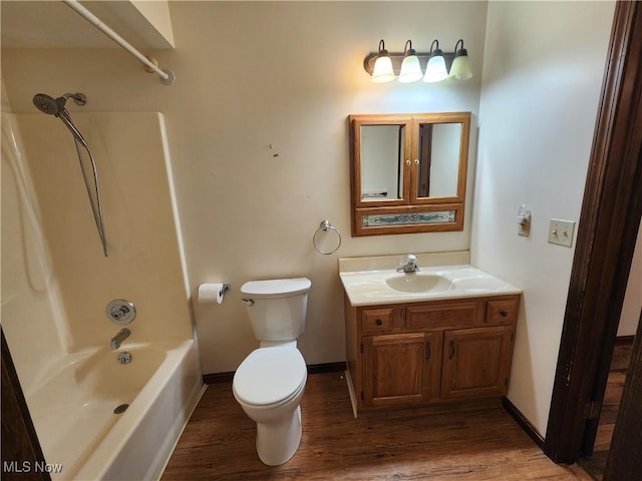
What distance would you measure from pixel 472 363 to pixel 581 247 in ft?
2.80

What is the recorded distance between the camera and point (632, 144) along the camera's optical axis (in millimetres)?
1034

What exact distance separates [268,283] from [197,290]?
501 mm

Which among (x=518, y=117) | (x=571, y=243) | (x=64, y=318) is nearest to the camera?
(x=571, y=243)

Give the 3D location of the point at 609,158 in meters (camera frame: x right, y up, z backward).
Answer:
(1.10, 0.31, -1.05)

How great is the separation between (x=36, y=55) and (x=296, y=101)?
1.41m

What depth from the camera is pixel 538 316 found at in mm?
1429

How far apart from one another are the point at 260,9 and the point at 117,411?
2.52 meters

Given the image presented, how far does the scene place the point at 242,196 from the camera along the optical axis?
179 cm

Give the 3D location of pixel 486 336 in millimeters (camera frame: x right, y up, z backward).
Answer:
(941, -546, -1579)

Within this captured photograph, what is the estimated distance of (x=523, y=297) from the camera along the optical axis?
152cm

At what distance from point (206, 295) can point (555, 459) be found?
208 cm

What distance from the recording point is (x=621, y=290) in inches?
45.8

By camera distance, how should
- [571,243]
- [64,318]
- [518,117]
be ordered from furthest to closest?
[64,318] > [518,117] > [571,243]

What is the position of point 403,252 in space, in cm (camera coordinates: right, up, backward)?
(59, -8, -197)

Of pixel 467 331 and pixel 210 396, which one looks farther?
pixel 210 396

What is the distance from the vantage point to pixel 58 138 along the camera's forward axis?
5.10 ft

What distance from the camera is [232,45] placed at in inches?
63.5

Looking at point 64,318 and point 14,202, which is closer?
point 14,202

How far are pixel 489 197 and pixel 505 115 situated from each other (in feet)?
1.55

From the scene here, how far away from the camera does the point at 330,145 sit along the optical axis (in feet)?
5.81

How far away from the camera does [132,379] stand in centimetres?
178

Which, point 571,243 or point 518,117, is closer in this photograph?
point 571,243
